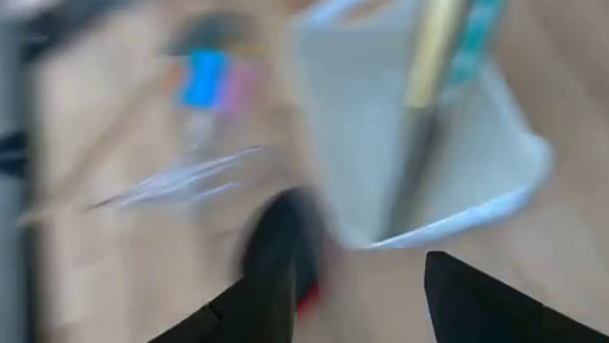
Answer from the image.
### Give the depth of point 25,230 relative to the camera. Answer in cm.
52.5 cm

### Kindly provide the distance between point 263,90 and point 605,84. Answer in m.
0.296 m

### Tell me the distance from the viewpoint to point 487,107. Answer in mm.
334 mm

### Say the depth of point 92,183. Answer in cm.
50.8 cm

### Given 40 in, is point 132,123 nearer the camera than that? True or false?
true

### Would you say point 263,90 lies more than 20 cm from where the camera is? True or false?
true

